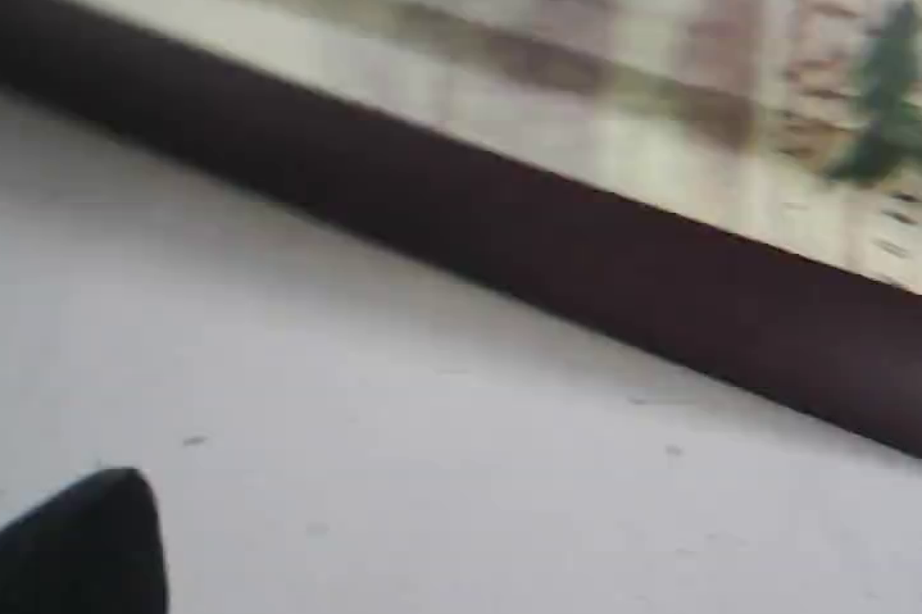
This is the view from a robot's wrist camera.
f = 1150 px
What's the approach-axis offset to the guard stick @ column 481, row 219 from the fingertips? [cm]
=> 6.7
